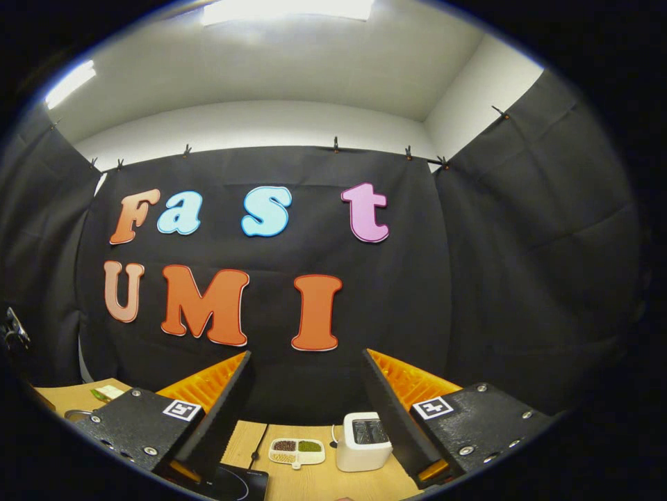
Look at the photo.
The distance from the camera to the surface at (172,241) is 64 cm.
The vector from the surface at (228,351) to the surface at (420,158) has a length of 113 cm.
Of the surface at (420,158) and the surface at (475,215), the more remote from the camera is the surface at (420,158).
The surface at (454,217) appears at a camera distance of 75 cm.
Along the camera's viewing axis, the surface at (230,215) is 69 cm out.
